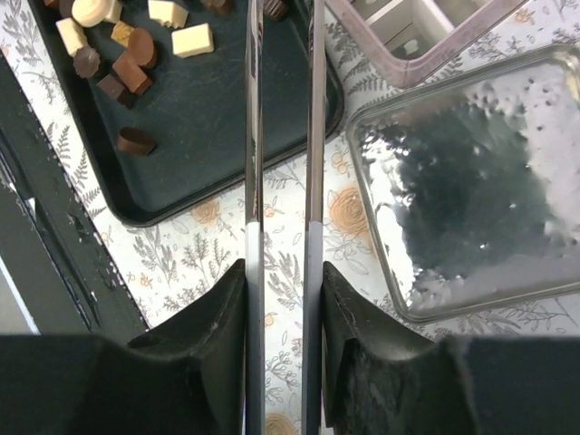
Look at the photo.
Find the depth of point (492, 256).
316mm.
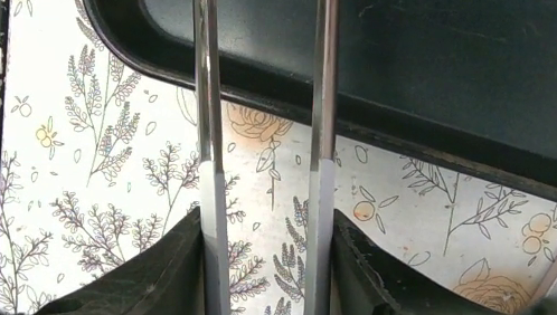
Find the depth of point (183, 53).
199mm.
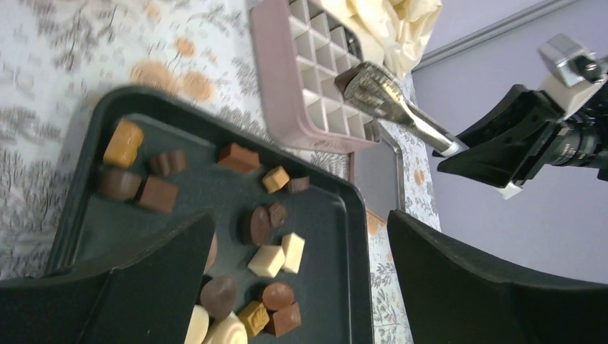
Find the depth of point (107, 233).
203mm.
